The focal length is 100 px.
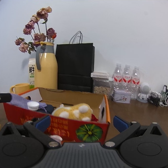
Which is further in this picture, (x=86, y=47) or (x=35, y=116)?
(x=86, y=47)

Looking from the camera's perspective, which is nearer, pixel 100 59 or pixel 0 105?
pixel 0 105

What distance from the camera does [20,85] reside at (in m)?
0.49

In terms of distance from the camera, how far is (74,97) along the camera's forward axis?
423 millimetres

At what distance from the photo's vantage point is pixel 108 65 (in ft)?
2.11

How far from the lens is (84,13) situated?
0.61 metres

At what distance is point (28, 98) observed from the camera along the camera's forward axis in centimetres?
36.1

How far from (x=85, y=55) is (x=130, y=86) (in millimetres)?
344

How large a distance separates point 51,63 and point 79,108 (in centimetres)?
34.7

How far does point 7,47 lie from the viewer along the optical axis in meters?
0.82

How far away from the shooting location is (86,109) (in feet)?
0.75

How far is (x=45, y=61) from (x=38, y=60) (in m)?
0.05

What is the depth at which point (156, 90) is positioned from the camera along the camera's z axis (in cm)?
58.3

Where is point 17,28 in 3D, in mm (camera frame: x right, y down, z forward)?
(-735, -655, 755)

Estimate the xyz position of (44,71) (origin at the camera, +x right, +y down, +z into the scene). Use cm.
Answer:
(-20.3, -6.8, 46.9)

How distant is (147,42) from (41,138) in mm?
780

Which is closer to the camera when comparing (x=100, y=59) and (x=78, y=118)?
(x=78, y=118)
